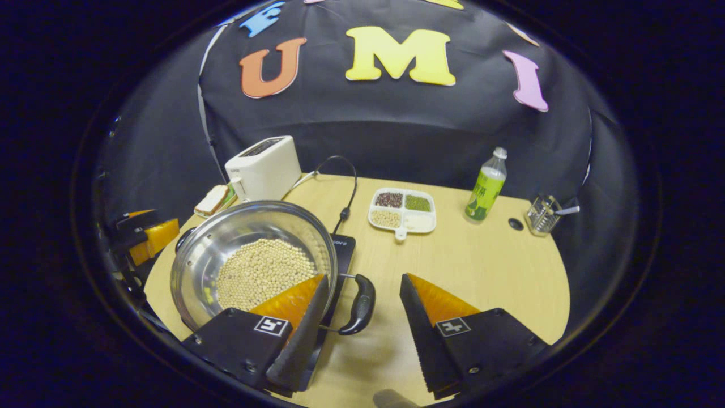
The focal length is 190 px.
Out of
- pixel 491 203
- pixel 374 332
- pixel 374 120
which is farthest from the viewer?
pixel 374 120

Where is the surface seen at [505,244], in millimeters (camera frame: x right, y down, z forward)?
(344, 99, 336)

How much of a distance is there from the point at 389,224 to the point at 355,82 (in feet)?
1.663

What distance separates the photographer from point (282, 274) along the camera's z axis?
223 mm

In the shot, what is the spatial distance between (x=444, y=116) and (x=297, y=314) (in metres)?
0.632

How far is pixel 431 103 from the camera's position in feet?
1.484

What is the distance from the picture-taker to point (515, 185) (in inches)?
21.29

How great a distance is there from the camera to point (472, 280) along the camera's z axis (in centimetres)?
27.8

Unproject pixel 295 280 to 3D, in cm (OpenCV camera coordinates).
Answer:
(-9.4, 11.1, 21.8)

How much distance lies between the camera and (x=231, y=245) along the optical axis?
241 millimetres

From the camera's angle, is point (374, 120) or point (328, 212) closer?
point (328, 212)

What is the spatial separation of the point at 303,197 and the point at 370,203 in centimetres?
19.0

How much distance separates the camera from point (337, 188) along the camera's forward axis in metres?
0.523

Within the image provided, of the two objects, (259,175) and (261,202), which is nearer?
(261,202)

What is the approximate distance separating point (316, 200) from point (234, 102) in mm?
638

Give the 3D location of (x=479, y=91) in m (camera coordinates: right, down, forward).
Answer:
(0.371, -0.429, 0.374)

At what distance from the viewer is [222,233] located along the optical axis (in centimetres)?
23.2

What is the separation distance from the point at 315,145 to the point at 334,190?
243 mm

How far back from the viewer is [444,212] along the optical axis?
440 millimetres

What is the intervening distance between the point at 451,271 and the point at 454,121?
50.2 centimetres

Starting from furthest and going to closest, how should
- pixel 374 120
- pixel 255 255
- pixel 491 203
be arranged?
pixel 374 120, pixel 491 203, pixel 255 255

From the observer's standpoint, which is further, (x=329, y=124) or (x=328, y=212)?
(x=329, y=124)

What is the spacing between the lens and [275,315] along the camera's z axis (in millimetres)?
79
